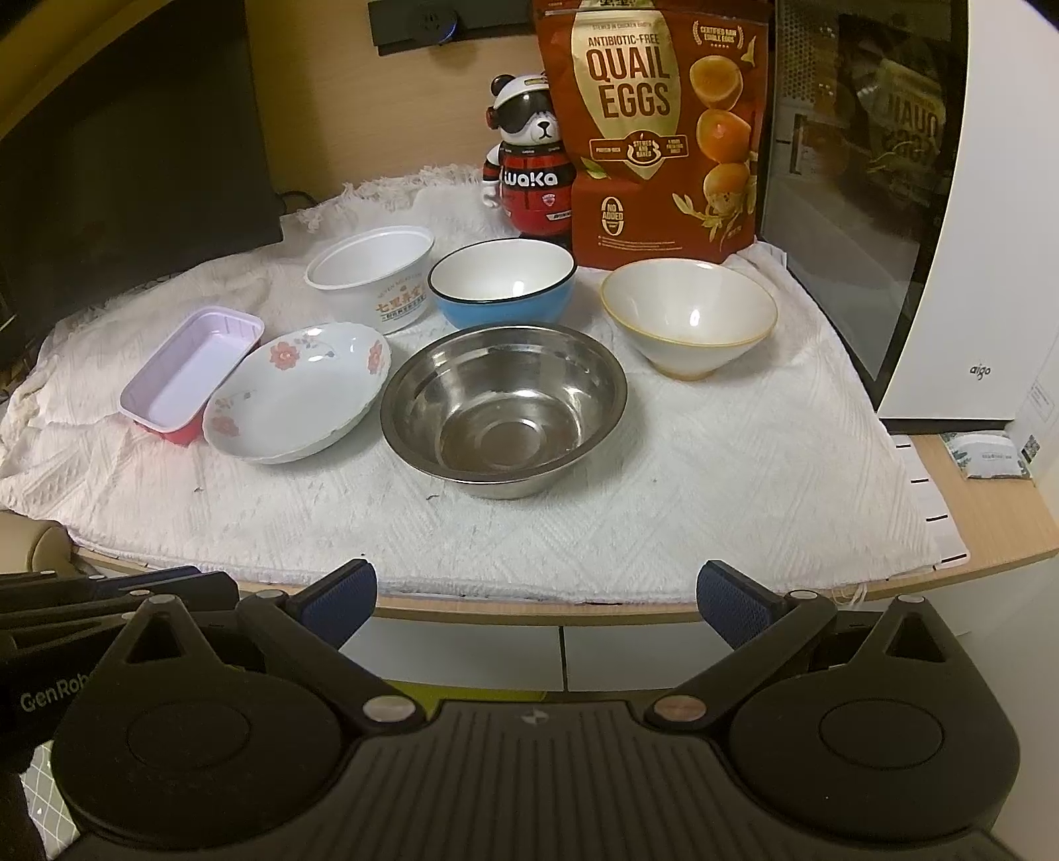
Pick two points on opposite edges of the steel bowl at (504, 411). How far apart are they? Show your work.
Actual span: about 16.6 cm
Edge pixels: (380, 417), (624, 407)
Span in pixels = sqrt((624 - 380)^2 + (417 - 407)^2) = 244 px
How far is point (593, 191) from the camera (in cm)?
50.3
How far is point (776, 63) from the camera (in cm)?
39.8
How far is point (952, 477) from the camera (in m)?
0.32
